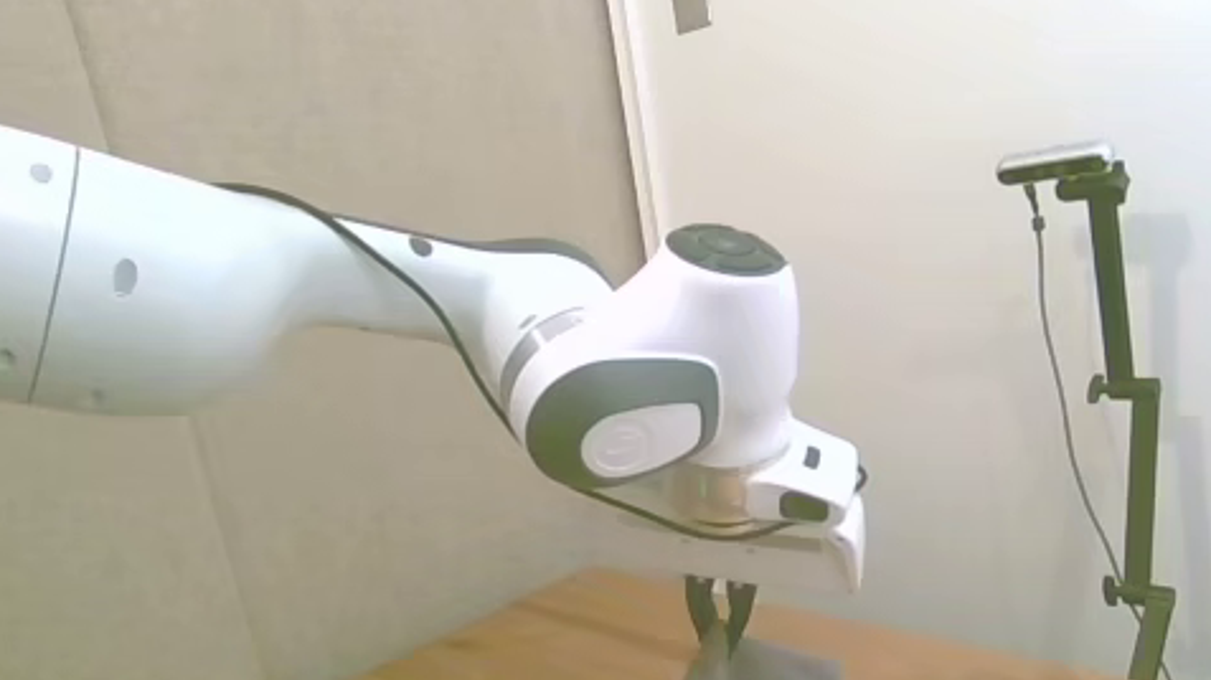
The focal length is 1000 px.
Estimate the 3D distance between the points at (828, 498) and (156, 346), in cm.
37.6
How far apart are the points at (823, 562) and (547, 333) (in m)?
0.251
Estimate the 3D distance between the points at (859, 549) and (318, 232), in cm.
37.5
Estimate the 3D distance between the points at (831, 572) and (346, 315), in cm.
34.7
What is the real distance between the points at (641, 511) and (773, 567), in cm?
9.9
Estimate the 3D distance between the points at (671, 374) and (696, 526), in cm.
17.2
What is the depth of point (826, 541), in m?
0.667
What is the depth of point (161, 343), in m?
0.400
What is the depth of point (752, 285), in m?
0.546
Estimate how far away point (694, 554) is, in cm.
69.8
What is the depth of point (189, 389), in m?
0.420
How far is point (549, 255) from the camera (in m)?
0.613
